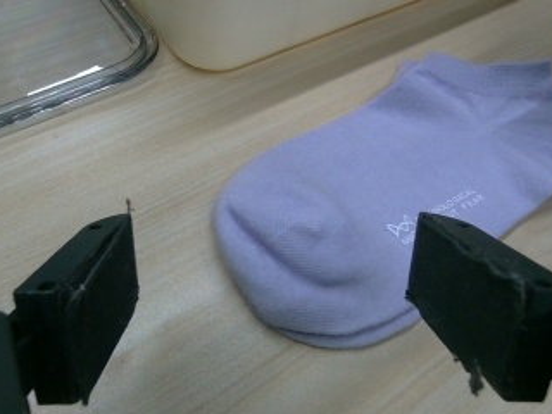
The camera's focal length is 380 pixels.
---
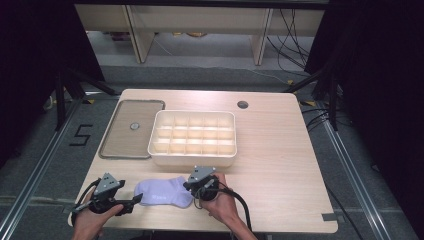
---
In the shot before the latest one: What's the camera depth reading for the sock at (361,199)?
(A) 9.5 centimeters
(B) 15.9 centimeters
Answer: (B) 15.9 centimeters
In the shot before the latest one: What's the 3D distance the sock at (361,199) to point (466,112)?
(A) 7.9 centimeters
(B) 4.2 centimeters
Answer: (A) 7.9 centimeters
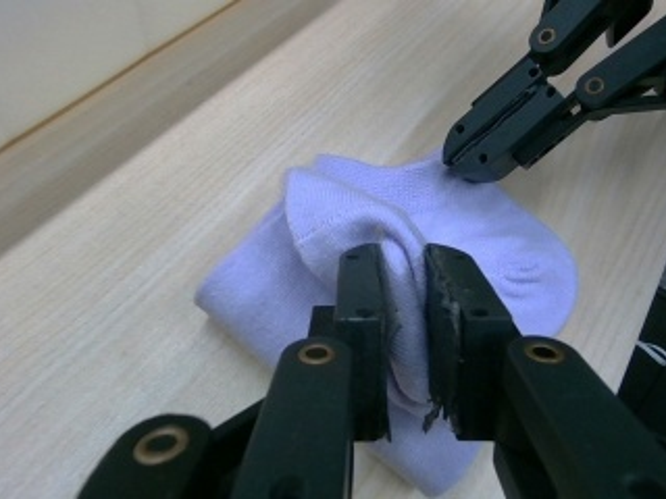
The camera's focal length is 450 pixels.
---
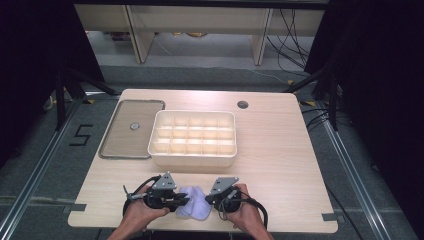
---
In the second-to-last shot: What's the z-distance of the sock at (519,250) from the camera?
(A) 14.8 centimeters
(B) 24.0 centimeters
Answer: (A) 14.8 centimeters
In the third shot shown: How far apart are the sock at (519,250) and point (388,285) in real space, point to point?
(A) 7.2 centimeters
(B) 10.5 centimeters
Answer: (A) 7.2 centimeters
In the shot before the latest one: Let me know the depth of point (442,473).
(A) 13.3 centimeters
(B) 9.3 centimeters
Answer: (B) 9.3 centimeters
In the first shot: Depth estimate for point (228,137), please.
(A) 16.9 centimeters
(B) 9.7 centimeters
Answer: (A) 16.9 centimeters
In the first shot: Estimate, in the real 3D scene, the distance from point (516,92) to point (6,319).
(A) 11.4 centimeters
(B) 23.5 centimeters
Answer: (B) 23.5 centimeters
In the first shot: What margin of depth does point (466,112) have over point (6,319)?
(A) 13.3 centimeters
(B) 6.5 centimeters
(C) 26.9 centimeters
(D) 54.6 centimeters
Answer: (A) 13.3 centimeters
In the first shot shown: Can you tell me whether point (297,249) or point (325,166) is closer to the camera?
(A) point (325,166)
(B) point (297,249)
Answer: (B) point (297,249)
